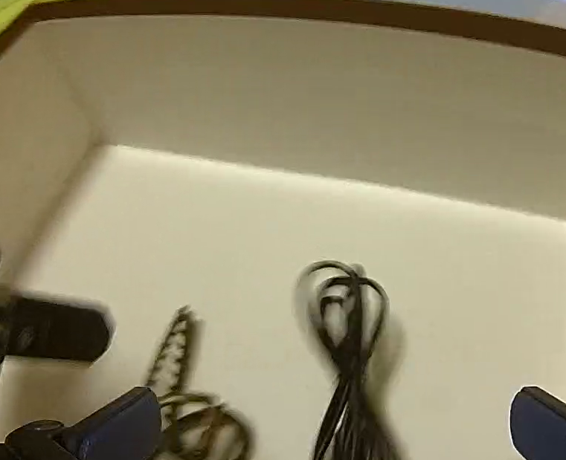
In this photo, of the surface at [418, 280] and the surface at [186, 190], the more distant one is the surface at [186, 190].
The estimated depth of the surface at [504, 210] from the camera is 28.1 cm.
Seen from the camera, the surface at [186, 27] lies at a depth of 25.8 cm.
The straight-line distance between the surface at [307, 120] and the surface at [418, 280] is 9.9 cm.
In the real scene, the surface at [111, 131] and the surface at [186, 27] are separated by 11.6 cm, point to point.
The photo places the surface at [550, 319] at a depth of 24.0 cm.
